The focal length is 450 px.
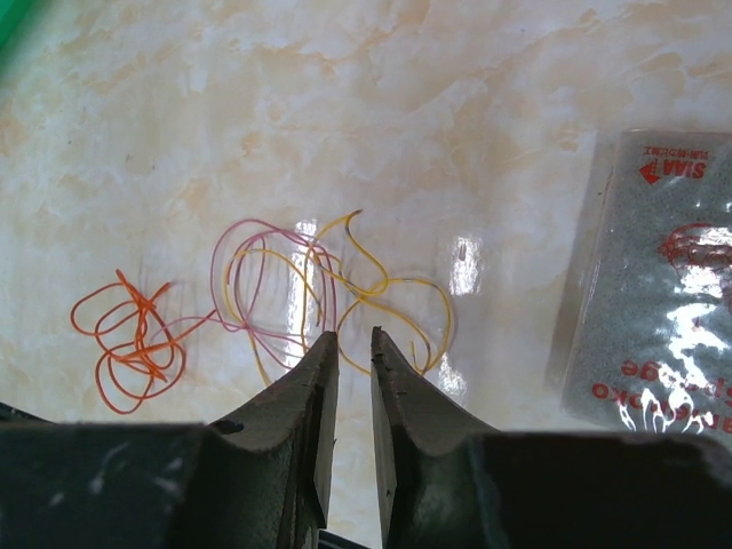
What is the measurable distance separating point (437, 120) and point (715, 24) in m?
0.112

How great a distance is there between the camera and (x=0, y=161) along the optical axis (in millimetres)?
340

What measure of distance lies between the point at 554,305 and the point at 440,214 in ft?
0.217

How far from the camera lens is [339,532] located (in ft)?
0.797

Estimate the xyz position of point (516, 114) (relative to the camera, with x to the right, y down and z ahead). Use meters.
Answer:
(0.068, -0.073, 0.200)

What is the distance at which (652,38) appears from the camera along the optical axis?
18.0cm

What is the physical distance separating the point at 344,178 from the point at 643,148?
0.436ft

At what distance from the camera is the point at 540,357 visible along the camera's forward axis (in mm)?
201

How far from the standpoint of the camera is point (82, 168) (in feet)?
1.006

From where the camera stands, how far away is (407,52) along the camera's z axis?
0.218 metres

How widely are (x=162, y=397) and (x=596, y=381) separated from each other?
252 millimetres

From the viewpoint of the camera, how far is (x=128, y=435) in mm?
34

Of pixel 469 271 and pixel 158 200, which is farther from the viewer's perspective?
pixel 158 200

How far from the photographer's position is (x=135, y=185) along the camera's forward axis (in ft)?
0.947

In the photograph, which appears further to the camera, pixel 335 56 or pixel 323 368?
pixel 335 56

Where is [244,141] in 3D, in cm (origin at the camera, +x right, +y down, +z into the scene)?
(-7.0, -7.8, 25.6)

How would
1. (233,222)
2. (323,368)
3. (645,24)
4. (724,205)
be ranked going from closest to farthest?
(323,368) → (724,205) → (645,24) → (233,222)
